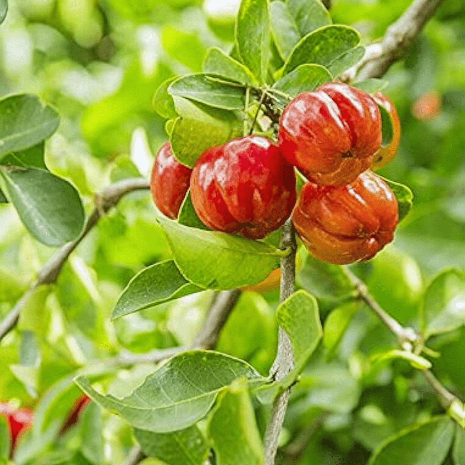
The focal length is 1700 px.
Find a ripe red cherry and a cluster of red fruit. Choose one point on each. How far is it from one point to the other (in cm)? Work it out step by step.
Ripe red cherry: pixel (244, 188), depth ≈ 34.1 cm
Cluster of red fruit: pixel (269, 178), depth ≈ 34.1 cm
Difference in the image plane ≈ 0.6 cm
Depth difference = 34.1 − 34.1 = 0.0 cm
Straight-line distance = √(difference in the image plane² + depth difference²) = √(0.6² + 0.0²) = 0.6 cm
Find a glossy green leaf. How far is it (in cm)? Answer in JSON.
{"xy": [175, 391], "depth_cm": 34.0}
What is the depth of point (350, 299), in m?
0.438
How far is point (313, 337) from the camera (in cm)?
32.2
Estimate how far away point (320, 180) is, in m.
0.341
